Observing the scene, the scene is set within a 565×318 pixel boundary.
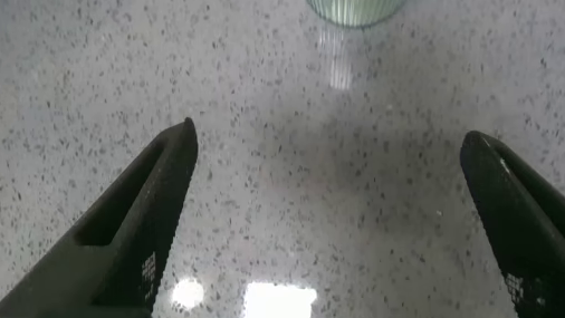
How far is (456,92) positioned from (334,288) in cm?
14.1

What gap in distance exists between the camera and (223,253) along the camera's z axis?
0.742 feet

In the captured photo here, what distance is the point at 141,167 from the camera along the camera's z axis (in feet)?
0.310

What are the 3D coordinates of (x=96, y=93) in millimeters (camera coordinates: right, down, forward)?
(-126, -45, 251)

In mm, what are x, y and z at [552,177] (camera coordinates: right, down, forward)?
(159, 11, 204)

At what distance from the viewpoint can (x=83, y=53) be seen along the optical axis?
0.256 meters

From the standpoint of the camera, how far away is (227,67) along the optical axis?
0.789 ft

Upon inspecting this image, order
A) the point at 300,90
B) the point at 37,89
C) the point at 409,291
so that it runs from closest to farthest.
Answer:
the point at 409,291 → the point at 300,90 → the point at 37,89

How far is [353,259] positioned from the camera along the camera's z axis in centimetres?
21.5

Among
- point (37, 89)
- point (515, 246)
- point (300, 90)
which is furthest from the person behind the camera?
point (37, 89)

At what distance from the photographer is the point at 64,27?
261 mm

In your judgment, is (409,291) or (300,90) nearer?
(409,291)

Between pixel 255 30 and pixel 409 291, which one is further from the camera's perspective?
pixel 255 30

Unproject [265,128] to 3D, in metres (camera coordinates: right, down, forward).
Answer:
(-0.011, -0.019, 0.232)

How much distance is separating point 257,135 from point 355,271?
10.3 centimetres

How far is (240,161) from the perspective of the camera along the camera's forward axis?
0.232 metres

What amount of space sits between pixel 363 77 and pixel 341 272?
4.77 inches

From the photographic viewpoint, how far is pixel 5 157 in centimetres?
25.5

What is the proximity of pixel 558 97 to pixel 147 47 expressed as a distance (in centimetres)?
26.5

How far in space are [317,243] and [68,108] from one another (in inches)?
7.52

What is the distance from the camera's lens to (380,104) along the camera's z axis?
0.733 feet

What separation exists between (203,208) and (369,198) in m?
0.103

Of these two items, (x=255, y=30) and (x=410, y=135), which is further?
(x=255, y=30)
